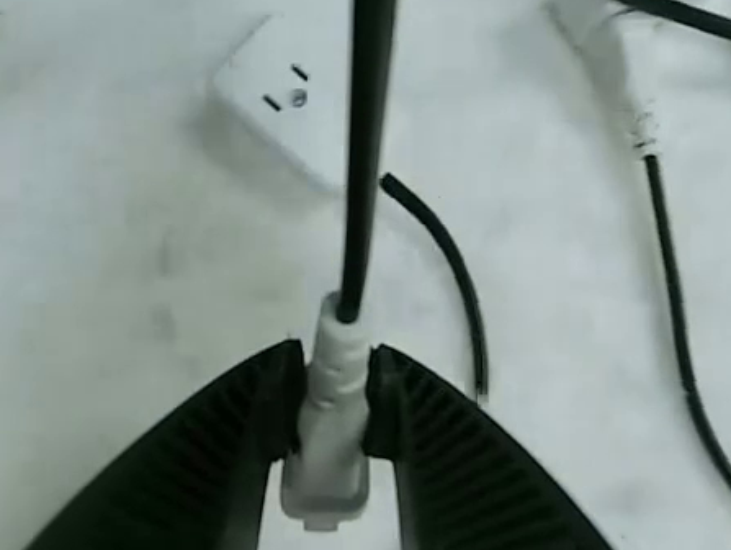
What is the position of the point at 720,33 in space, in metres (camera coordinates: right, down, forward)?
(0.097, -0.066, 0.205)

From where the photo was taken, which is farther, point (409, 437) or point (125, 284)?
point (125, 284)

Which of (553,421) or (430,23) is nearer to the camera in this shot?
(553,421)

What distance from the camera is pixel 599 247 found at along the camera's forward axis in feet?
0.707

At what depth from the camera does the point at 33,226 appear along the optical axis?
23.9cm

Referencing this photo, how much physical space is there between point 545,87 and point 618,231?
51 mm

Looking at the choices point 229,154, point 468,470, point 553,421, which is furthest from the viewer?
point 229,154

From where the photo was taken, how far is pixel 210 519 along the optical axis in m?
0.090

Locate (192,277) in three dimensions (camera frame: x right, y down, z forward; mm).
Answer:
(-54, 1, 228)

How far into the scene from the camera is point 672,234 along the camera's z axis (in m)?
0.214

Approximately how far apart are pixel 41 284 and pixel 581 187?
16.9 centimetres

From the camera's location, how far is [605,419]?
0.665 ft

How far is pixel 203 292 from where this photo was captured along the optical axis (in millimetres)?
227

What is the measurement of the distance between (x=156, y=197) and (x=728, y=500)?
18.6 cm

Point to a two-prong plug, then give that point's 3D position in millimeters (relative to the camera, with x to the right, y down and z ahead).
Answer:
(324, 455), at (-7, 32, 130)

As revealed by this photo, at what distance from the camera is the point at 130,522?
3.50 inches

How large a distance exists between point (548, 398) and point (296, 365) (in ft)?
0.321

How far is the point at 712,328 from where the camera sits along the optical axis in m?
0.206
